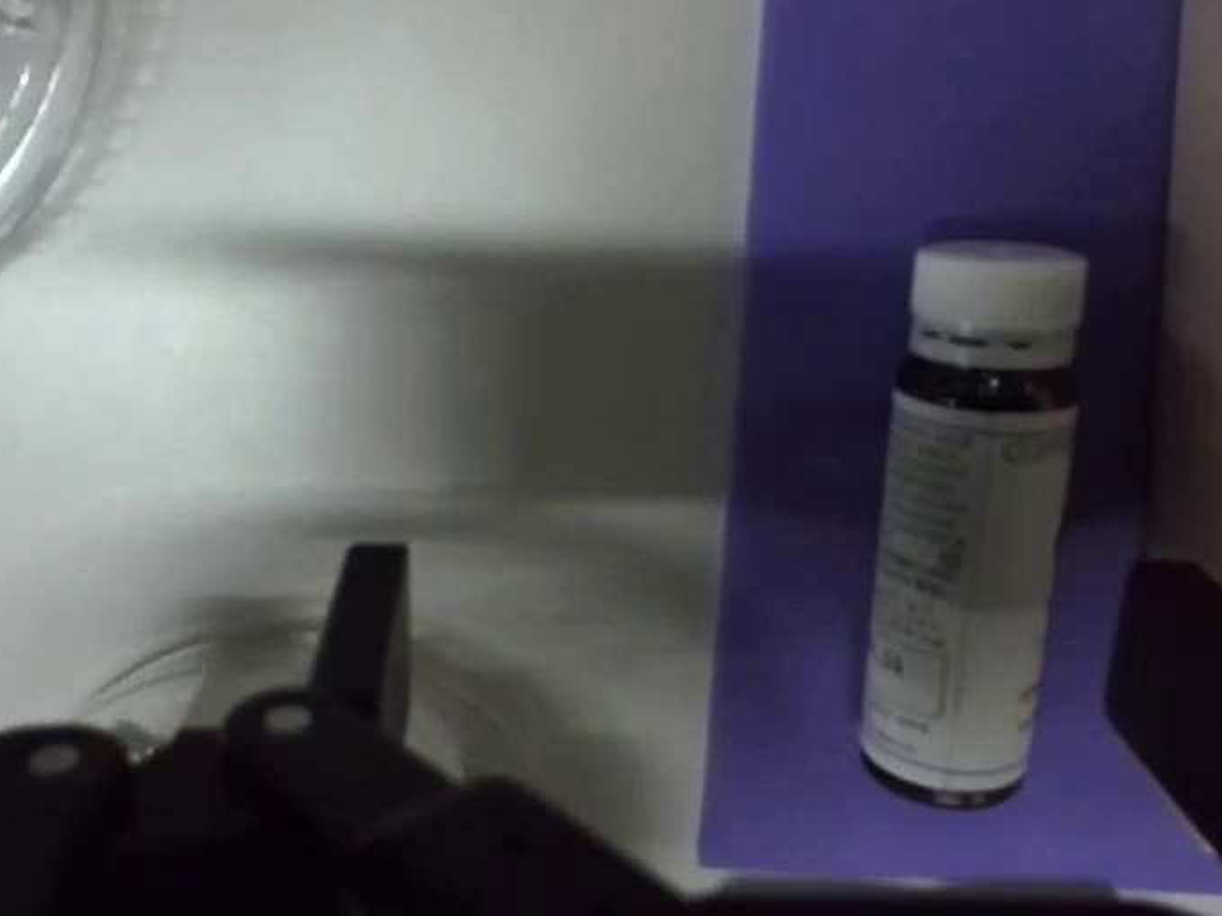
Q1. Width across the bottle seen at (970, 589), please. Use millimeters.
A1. The bottle seen at (970, 589): about 23 mm.

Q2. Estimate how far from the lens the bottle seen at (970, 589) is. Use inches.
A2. The bottle seen at (970, 589) sits about 6.9 in away.

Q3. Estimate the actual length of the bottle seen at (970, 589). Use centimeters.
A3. It's 7.8 cm long.

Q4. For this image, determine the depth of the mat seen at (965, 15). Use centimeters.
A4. Somewhere near 17.7 cm.

